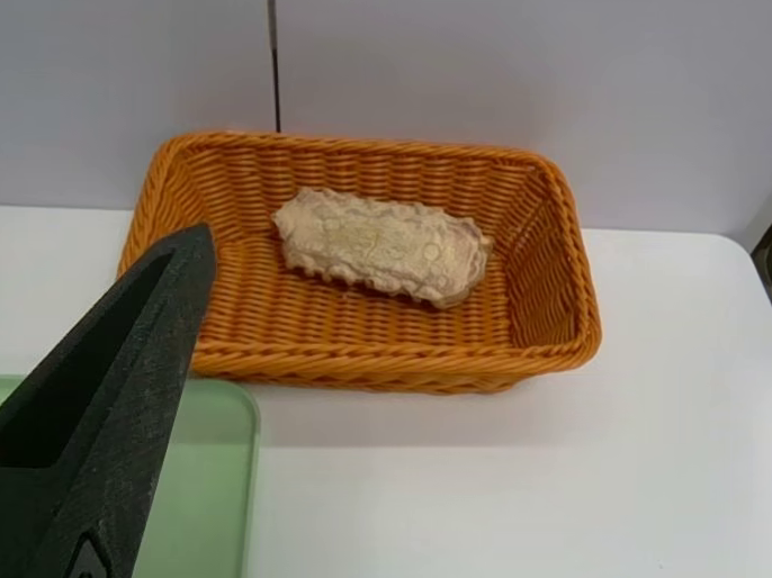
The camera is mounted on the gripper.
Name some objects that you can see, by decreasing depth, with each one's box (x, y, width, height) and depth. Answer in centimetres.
- orange wicker basket: [120, 133, 480, 261]; 52.3 cm
- beige bread: [272, 188, 220, 120]; 51.6 cm

